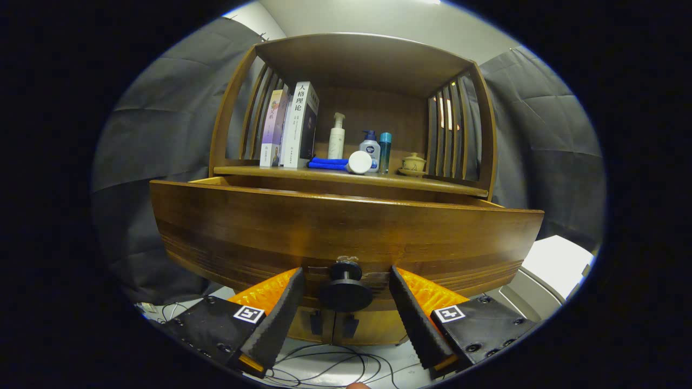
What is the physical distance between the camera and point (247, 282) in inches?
5.65

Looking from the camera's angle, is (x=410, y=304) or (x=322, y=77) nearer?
(x=410, y=304)

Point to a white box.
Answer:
[557, 265]

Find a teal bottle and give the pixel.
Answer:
[385, 152]

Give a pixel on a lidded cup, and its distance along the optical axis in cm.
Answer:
(414, 163), 48.2 cm

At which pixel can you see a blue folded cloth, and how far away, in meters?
(327,161), 0.435 meters

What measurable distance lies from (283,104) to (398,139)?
0.399 m

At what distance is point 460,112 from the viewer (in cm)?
33.4

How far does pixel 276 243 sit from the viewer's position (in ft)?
0.440

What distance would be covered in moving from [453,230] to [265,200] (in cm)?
15.9

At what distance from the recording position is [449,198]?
0.320 meters

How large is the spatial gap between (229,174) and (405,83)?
600mm

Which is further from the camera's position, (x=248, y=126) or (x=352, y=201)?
(x=248, y=126)

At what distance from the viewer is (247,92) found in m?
0.613

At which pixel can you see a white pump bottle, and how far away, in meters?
(337,138), 0.478 meters

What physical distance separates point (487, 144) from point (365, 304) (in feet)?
1.183

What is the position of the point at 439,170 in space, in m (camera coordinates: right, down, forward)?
(0.267, -0.108, 0.478)

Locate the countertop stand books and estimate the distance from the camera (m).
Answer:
[292, 127], 0.372 m

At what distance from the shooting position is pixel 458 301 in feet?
0.250

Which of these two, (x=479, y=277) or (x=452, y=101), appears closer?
(x=479, y=277)

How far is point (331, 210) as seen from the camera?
0.420ft

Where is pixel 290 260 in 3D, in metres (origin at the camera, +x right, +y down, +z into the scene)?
(-0.051, 0.057, 0.138)

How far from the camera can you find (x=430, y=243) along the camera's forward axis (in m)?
0.138
